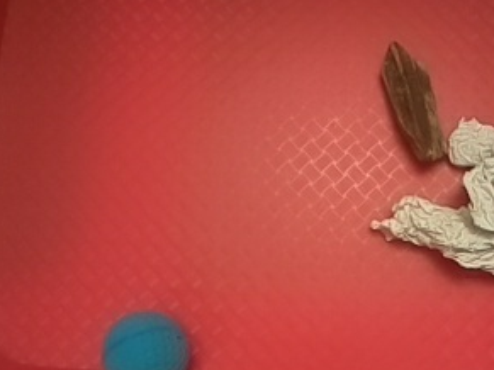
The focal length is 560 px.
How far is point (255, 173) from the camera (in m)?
0.300
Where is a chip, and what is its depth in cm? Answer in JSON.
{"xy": [411, 102], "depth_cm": 28.7}
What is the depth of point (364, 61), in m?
0.304
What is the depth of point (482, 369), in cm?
28.5
